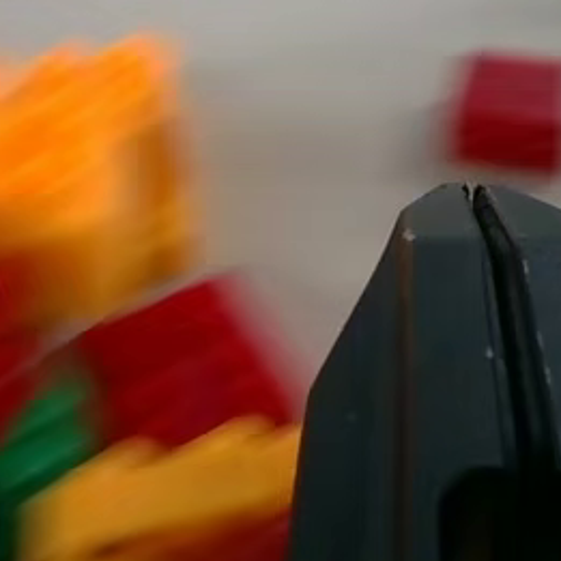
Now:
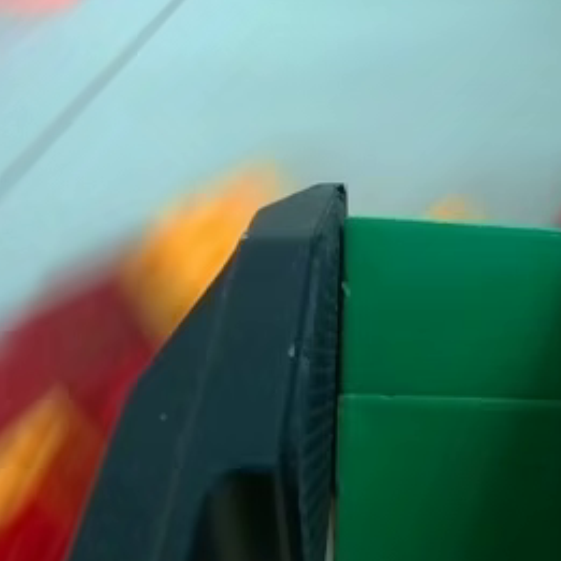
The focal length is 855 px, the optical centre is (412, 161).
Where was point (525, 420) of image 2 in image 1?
moved
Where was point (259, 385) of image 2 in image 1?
on the gripper
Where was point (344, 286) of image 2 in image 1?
on the gripper
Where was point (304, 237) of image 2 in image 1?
on the gripper
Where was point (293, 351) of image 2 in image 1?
on the gripper
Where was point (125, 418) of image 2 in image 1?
on the gripper
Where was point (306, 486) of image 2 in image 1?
on the gripper
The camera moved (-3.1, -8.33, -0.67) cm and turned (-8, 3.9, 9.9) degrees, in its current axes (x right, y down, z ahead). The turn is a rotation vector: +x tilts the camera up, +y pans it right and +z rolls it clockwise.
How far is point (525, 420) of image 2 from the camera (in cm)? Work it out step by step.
Same point in image 1: it moved, so can't triangulate
Depth by eye ≈ 8.0 cm
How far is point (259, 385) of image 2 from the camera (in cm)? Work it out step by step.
Same point in image 1: it moves with the camera, so can't triangulate
Depth by eye ≈ 6.1 cm
